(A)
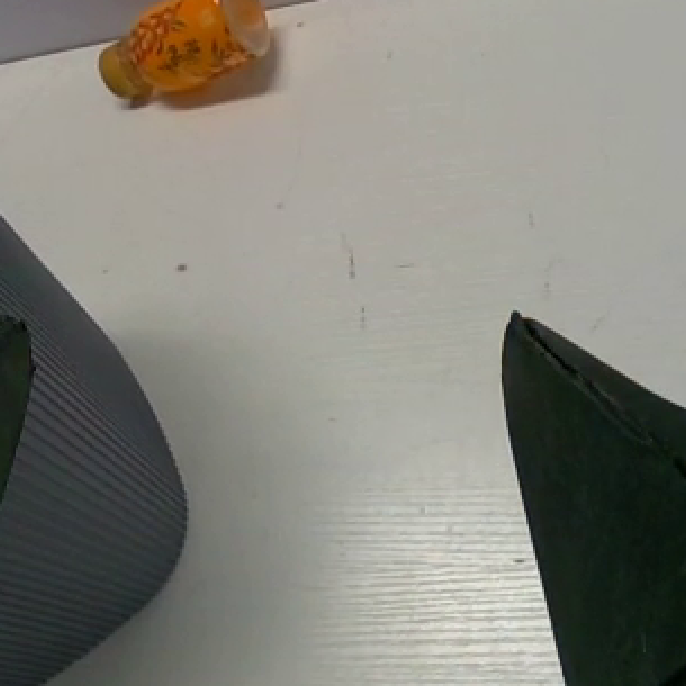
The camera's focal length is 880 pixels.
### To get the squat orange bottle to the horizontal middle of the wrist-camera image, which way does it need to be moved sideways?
right

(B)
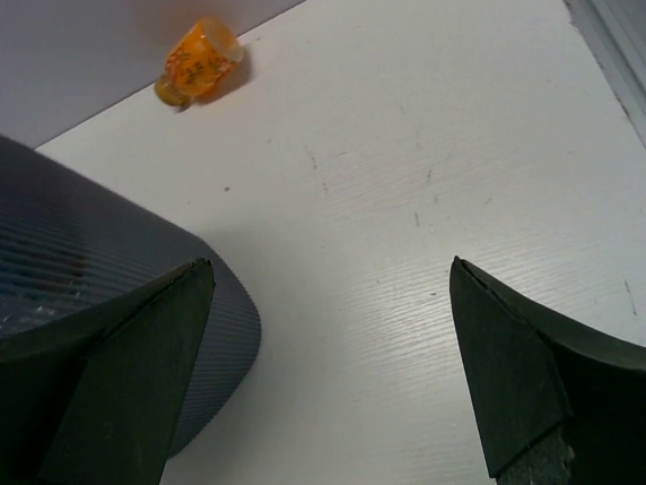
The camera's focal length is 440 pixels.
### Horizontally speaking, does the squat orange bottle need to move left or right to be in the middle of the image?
right

